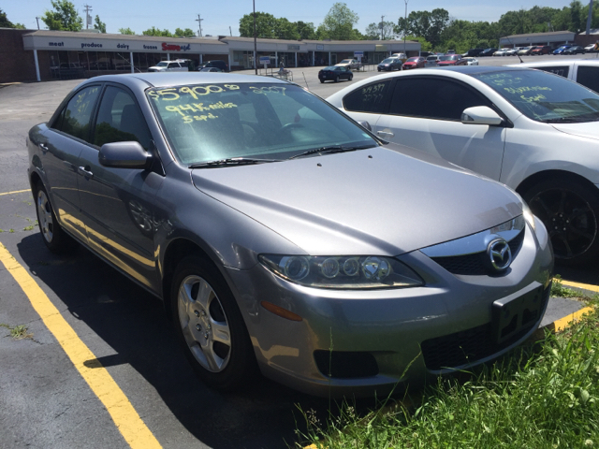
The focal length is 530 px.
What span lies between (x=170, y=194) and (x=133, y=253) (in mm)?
665

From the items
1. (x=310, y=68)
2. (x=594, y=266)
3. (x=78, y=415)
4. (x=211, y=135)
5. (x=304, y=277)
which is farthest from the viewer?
(x=310, y=68)

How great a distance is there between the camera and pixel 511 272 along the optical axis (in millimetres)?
2523

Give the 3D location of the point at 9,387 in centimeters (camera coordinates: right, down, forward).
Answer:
(-162, 91, 294)

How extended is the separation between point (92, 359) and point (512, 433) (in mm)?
2388

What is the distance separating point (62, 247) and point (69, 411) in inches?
105

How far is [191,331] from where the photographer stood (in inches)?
114

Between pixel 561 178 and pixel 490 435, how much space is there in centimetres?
285

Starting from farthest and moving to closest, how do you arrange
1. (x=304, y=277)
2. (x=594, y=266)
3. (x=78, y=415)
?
(x=594, y=266)
(x=78, y=415)
(x=304, y=277)

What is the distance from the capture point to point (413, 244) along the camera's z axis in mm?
2348

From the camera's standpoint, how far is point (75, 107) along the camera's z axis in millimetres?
4523

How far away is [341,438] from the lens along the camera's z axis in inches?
87.4

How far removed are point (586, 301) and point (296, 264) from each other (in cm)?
253

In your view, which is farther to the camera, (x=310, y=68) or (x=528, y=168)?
(x=310, y=68)

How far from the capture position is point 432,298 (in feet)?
7.41

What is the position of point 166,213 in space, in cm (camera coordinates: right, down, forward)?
(-74, -6, 291)

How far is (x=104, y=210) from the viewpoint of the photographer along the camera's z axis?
3650mm

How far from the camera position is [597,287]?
13.1 ft

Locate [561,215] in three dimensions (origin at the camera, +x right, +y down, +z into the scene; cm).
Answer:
(214, -7, 432)

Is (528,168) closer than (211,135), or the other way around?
(211,135)

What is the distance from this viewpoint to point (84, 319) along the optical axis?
378 centimetres

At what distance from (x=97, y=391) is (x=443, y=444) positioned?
6.09ft

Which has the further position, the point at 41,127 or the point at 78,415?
the point at 41,127
